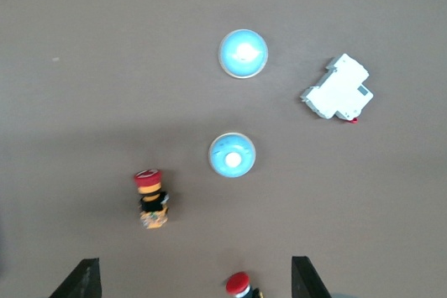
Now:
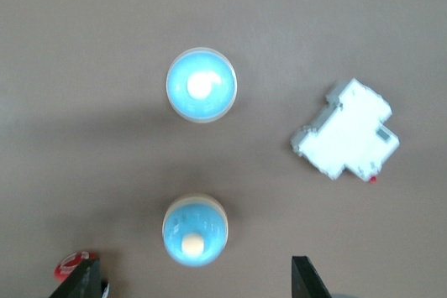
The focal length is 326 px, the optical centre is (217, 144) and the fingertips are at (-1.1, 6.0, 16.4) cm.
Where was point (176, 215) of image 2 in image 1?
[220, 142]
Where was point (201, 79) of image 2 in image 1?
[245, 48]
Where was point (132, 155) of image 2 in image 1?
[190, 101]
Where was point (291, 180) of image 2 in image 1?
[299, 123]
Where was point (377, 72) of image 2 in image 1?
[361, 52]
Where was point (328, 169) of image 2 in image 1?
[325, 114]
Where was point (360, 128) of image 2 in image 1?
[348, 85]
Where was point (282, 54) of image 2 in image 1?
[298, 36]
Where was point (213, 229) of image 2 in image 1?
[246, 152]
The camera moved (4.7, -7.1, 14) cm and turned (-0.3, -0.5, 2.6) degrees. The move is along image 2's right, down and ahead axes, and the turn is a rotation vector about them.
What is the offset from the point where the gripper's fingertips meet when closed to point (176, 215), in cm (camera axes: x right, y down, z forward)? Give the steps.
Same point in image 1: (220, 142)
Lens distortion: small
Corrected for the turn = (220, 142) rotated by (0.3, 0.5, -2.6) degrees = (223, 140)
Parallax in y = 140 − 215 = -75 px
Pixels from centre = 140 − 144 = -4 px
Depth = (focal length × move down − pixels from centre × move ahead) / parallax = (326 × (-7.1) − (-4) × 14) / (-75) = (-2314.6 − (-56)) / (-75) = -2258.6 / (-75) = 30.1 cm
Right of the camera = (x − centre x) × depth / focal length = (176 − 217) × 30.1 / 326 = -3.8 cm
Down from the camera = (y − centre y) × depth / focal length = (215 − 144) × 30.1 / 326 = 6.6 cm
From the fingertips = (right, down, depth) − fingertips = (-3.8, 6.6, 30.1) − (-1.1, 6.0, 16.4) = (-2.7, 0.6, 13.7) cm
Would the fingertips close on that exact spot? no
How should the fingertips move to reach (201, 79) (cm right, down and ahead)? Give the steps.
Same point in image 1: (245, 48)
Lens distortion: small
Corrected for the turn = (245, 48) rotated by (0.3, 0.5, -2.6) degrees = (243, 45)
Parallax in x = 243 − 201 = 42 px
Pixels from centre = 243 − 217 = 26 px
Depth = (focal length × move right − pixels from centre × move ahead) / parallax = (326 × 4.7 − 26 × 14) / 42 = (1532.2 − 364) / 42 = 1168.2 / 42 = 27.8 cm
Right of the camera = (x − centre x) × depth / focal length = (201 − 217) × 27.8 / 326 = -1.4 cm
Down from the camera = (y − centre y) × depth / focal length = (79 − 144) × 27.8 / 326 = -5.5 cm
From the fingertips = (right, down, depth) − fingertips = (-1.4, -5.5, 27.8) − (-1.1, 6.0, 16.4) = (-0.3, -11.5, 11.4) cm
Would the fingertips close on that exact spot? no
